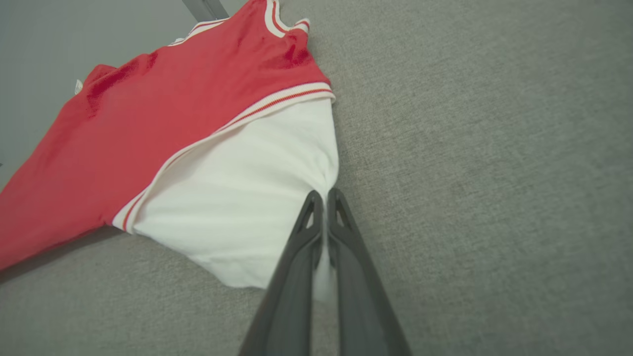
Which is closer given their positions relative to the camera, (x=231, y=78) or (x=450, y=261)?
(x=450, y=261)

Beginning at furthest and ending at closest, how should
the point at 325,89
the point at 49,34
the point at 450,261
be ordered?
the point at 49,34, the point at 325,89, the point at 450,261

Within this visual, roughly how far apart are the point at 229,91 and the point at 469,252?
17.9 cm

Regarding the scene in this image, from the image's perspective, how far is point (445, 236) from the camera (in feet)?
0.340

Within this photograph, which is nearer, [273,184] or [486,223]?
[486,223]

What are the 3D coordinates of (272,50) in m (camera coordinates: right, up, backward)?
(-0.034, 0.098, -0.187)

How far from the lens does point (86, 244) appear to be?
17.8 centimetres

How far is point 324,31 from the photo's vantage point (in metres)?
0.209

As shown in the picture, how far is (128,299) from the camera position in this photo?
0.142 metres

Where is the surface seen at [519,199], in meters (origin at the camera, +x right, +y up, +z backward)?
(0.086, -0.010, -0.101)

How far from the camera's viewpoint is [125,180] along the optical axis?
174 millimetres

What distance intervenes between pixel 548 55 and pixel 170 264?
0.813ft

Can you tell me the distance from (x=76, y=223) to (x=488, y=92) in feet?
0.928

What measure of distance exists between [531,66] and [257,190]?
0.165 metres

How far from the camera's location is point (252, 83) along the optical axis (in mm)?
174

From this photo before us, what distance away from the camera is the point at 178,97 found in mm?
200

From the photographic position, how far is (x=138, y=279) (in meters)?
0.147

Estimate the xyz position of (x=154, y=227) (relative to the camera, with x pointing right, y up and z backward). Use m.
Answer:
(-0.099, -0.031, -0.146)

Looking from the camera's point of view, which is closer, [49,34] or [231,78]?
[231,78]

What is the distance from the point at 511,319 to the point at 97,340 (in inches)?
8.29

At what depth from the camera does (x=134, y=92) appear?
22.9cm

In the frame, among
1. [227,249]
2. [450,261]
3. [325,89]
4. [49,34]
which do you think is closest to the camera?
[450,261]

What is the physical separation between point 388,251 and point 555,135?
0.094 meters
